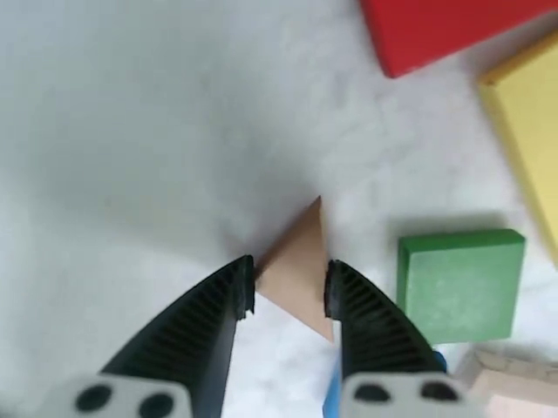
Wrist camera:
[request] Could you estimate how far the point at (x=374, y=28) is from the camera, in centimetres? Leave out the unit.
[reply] 9.6
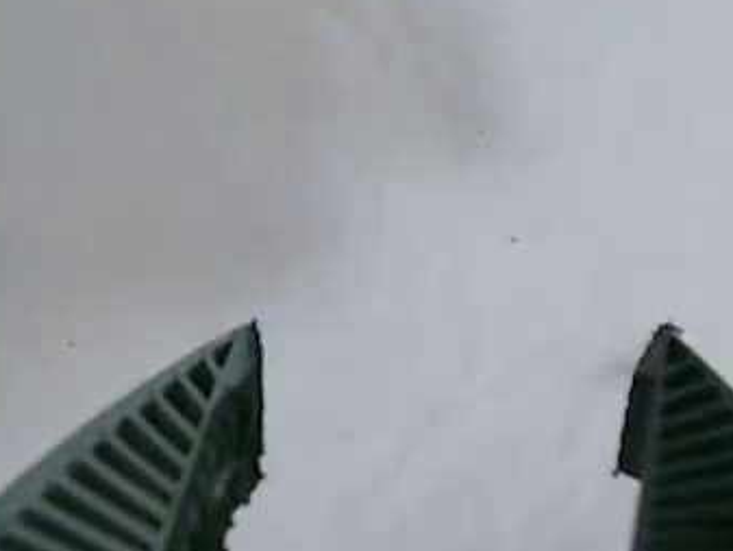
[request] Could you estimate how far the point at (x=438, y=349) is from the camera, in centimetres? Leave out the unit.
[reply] 15.8
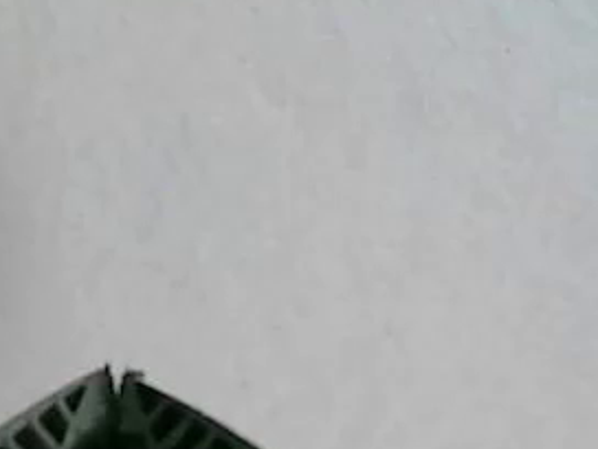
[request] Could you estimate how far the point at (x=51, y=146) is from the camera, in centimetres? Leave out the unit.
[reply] 19.1
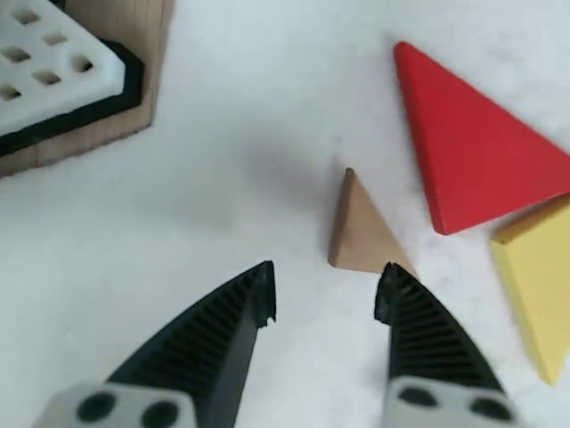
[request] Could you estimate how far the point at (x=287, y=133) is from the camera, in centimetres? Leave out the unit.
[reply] 13.8
